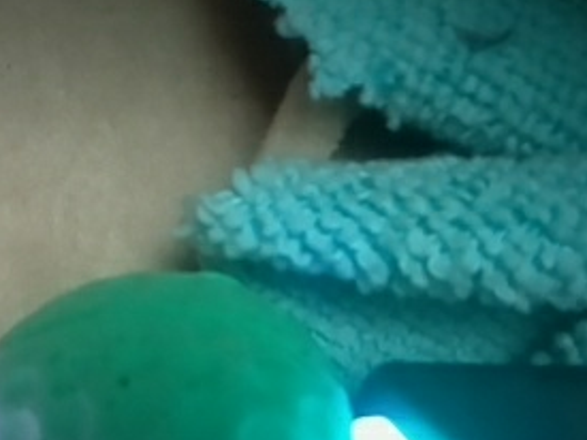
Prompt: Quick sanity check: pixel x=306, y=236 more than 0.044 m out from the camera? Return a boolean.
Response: True

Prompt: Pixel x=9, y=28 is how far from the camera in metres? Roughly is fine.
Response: 0.07 m

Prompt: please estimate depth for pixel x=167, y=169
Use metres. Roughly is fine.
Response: 0.08 m

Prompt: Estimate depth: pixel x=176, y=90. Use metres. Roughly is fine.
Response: 0.08 m

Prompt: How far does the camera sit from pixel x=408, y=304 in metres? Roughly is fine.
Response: 0.07 m

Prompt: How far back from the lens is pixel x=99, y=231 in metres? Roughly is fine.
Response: 0.08 m

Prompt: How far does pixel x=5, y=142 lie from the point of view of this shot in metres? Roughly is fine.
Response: 0.07 m

